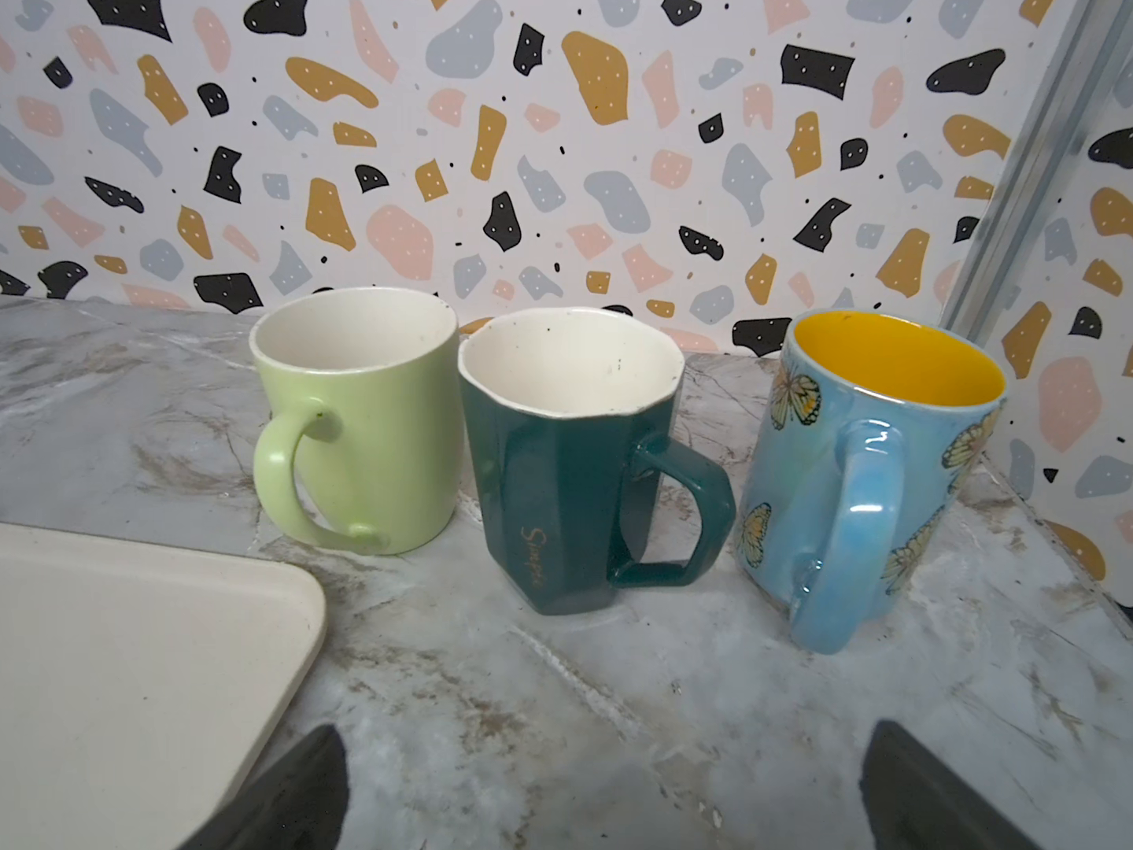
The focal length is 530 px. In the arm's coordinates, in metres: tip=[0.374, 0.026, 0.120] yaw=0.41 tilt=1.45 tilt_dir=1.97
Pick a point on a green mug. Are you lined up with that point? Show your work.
Green mug: pixel (353, 352)
Going straight down, the gripper lands: below the image
Offset right in the image ≈ -0.126 m
Offset up in the image ≈ 0.188 m
Image right, in the arm's axes = (cos(yaw), sin(yaw)) = (cos(0.41), sin(0.41)) = (0.917, 0.399)
Image up, in the arm's axes = (-sin(yaw), cos(yaw)) = (-0.399, 0.917)
Move = offset right · image right + offset up · image up = -0.126 · (0.917, 0.399) + 0.188 · (-0.399, 0.917) = (-0.191, 0.122) m
Goal = tip + move = (0.374, 0.026) + (-0.191, 0.122) = (0.183, 0.148) m
Length of the move = √((-0.191)² + 0.122²) = 0.227 m
Lined up (within 0.02 m)? 0.227 ≥ 0.02, so no
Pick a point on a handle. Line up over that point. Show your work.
Handle: pixel (831, 604)
Going straight down, the gripper lands: below the image
Offset right in the image ≈ 0.079 m
Offset up in the image ≈ 0.075 m
Image right, in the arm's axes = (cos(yaw), sin(yaw)) = (cos(0.41), sin(0.41)) = (0.917, 0.399)
Image up, in the arm's axes = (-sin(yaw), cos(yaw)) = (-0.399, 0.917)
Move = offset right · image right + offset up · image up = 0.079 · (0.917, 0.399) + 0.075 · (-0.399, 0.917) = (0.043, 0.100) m
Goal = tip + move = (0.374, 0.026) + (0.043, 0.100) = (0.417, 0.126) m
Length of the move = √(0.043² + 0.100²) = 0.109 m
Lined up before moving (within 0.02 m)? 0.109 ≥ 0.02, so no
